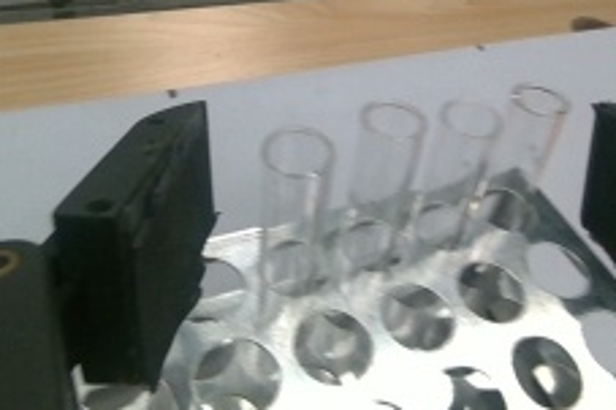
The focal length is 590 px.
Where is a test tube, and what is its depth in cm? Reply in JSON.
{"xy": [468, 118], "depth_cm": 14.5}
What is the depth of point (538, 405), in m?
0.14
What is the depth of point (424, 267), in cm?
15.9
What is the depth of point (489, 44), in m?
0.39
